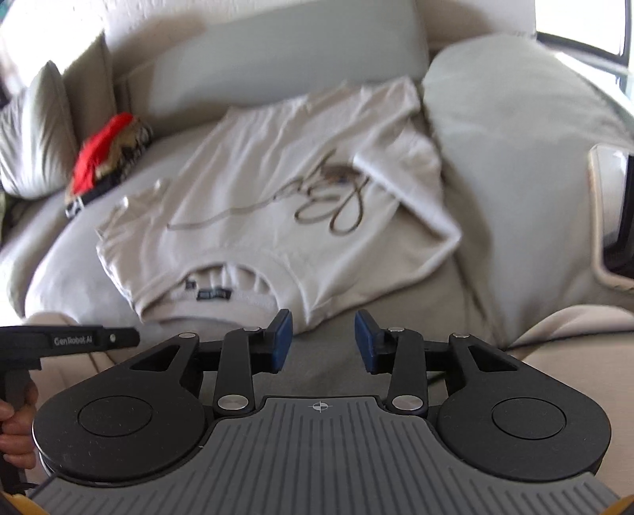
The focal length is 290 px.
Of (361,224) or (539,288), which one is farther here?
(361,224)

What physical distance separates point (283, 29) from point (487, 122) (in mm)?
520

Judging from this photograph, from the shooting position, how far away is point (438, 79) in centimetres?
48.1

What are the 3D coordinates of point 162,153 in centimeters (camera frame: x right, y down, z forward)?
(-41.6, -25.3, 63.3)

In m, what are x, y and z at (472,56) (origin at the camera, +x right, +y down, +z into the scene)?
(0.288, -0.391, 0.435)

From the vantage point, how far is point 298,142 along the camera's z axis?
18.15 inches

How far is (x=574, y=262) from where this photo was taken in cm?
17.8

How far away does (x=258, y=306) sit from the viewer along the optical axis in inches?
9.21

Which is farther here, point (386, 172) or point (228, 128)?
point (228, 128)

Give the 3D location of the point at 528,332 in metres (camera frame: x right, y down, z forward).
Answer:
(0.156, 0.062, 0.183)

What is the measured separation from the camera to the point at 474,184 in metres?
0.286

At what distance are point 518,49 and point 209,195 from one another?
0.639 meters

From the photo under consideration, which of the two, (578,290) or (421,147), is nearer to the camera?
(578,290)

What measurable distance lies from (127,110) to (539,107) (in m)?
1.081

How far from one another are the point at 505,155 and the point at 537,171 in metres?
0.047

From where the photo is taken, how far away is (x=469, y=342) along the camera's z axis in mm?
83

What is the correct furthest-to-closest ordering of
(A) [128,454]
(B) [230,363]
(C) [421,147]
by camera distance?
(C) [421,147]
(B) [230,363]
(A) [128,454]

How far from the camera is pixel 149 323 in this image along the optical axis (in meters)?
0.247

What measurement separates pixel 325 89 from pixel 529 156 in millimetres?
483

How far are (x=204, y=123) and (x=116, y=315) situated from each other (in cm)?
59.8

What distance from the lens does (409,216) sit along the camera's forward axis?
0.287 metres

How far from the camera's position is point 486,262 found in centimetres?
23.3

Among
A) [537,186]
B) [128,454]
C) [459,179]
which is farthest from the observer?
[459,179]
